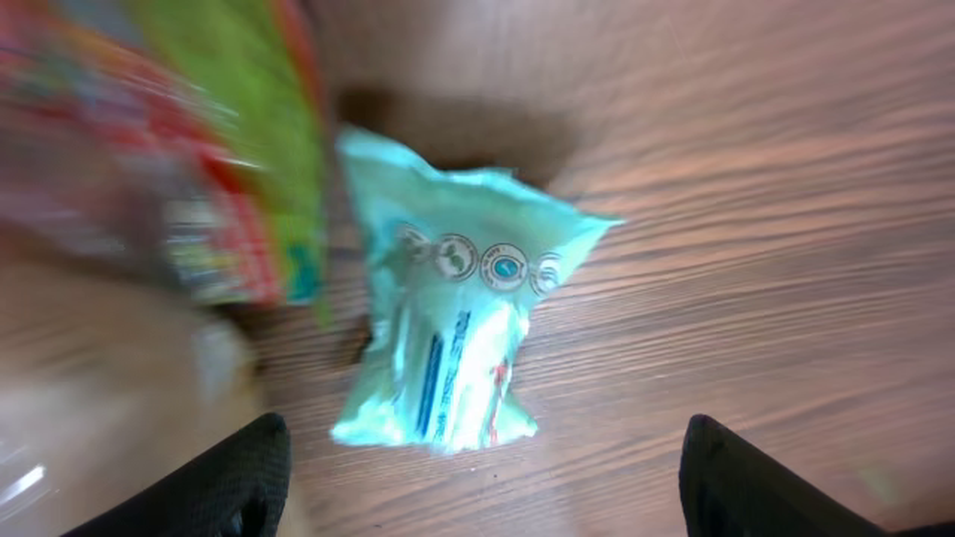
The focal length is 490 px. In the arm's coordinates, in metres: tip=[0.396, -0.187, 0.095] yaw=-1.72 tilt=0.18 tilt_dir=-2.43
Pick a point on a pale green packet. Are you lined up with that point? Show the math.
Pale green packet: pixel (475, 243)
Spot straight below the gripper: (451, 280)
Offset right in the image ≈ 0.007 m
Offset up in the image ≈ 0.010 m
Image right, in the arm's axes = (cos(yaw), sin(yaw)) = (cos(-1.72), sin(-1.72)) = (-0.149, -0.989)
Image up, in the arm's axes = (-sin(yaw), cos(yaw)) = (0.989, -0.149)
Move = offset right × image right + offset up × image up = 0.007 × (-0.149, -0.989) + 0.010 × (0.989, -0.149) = (0.009, -0.008) m
New position = tip + move = (0.396, -0.187) + (0.009, -0.008) = (0.405, -0.195) m
Distance to move = √(0.009² + (-0.008)²) = 0.012 m
Lined up (within 0.02 m)? 0.012 < 0.02, so yes
